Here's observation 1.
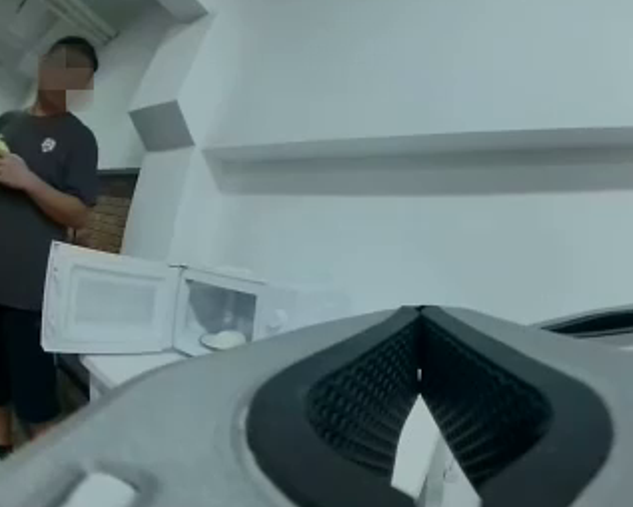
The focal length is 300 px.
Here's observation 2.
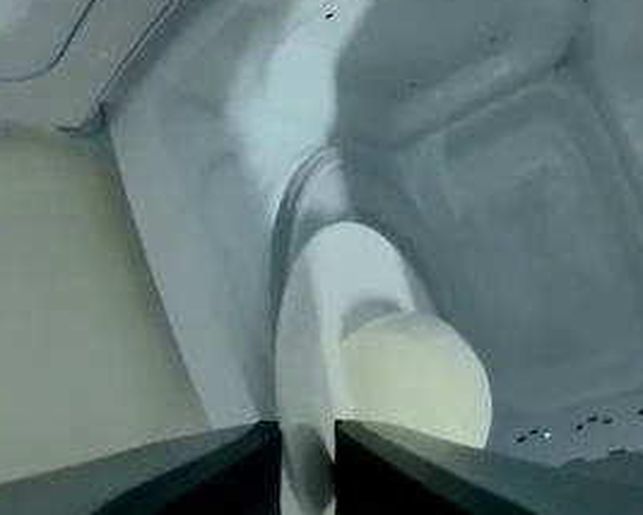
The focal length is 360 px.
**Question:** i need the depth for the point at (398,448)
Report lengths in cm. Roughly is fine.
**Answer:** 8

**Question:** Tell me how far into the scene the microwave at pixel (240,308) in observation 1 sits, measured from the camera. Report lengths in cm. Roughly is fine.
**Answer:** 117

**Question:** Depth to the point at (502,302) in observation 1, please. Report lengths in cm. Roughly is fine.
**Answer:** 80

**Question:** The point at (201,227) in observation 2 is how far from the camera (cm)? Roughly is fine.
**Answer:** 12

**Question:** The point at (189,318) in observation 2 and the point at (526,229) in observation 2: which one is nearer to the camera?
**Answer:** point at (189,318) in observation 2

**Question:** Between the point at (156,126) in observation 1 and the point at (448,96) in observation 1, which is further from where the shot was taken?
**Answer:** point at (156,126) in observation 1

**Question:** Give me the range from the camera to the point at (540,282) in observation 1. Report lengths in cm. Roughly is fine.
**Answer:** 75

